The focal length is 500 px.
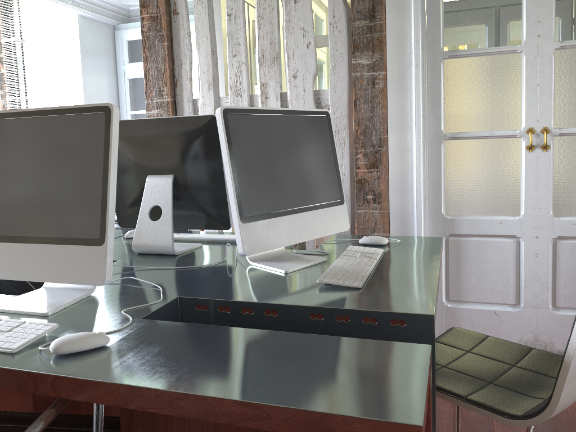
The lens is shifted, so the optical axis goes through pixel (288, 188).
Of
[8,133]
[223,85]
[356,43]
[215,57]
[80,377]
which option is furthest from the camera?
[223,85]

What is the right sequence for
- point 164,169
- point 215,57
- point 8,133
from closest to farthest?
point 8,133, point 164,169, point 215,57

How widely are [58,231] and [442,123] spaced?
1.99 meters

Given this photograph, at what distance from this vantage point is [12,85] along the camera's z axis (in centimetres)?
345

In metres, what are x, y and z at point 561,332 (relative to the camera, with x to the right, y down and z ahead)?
(1.36, 0.72, 2.48)

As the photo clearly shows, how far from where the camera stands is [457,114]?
2547 millimetres

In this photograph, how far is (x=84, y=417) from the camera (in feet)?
3.88

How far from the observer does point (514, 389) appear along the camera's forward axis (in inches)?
50.6

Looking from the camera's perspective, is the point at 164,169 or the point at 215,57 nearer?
the point at 164,169

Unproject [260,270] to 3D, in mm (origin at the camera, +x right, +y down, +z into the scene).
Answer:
(-81, 247, 1486)

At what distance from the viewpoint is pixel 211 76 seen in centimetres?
294

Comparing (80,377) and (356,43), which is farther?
(356,43)

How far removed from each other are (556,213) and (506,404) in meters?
1.53

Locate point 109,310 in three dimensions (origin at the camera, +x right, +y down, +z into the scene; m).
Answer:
(-0.42, 0.29, 1.17)

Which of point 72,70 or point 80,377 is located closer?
point 80,377

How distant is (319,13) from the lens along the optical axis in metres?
5.79

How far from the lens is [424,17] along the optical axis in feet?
8.29

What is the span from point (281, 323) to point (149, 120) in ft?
3.11

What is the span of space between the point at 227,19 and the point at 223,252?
5.39ft

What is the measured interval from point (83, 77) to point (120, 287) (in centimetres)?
556

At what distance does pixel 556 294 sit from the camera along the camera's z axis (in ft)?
8.15

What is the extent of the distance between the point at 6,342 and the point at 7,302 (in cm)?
30

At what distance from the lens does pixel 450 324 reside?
2.65 m
